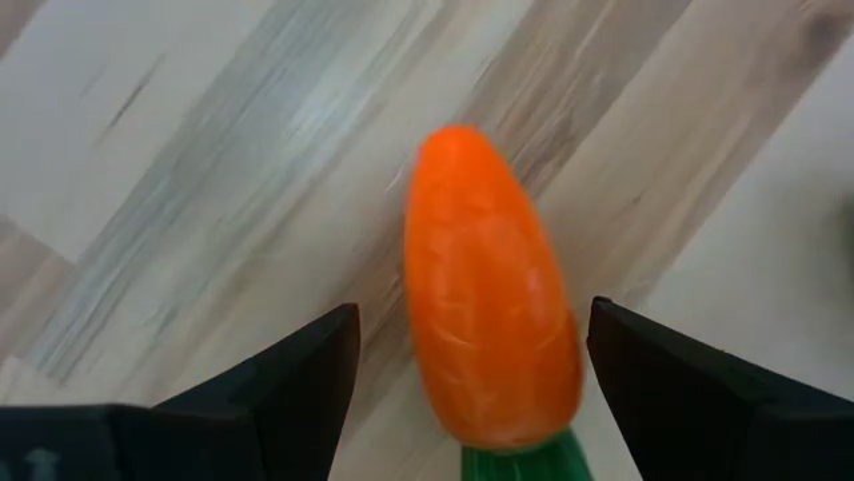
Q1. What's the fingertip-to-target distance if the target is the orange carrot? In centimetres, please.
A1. 2 cm

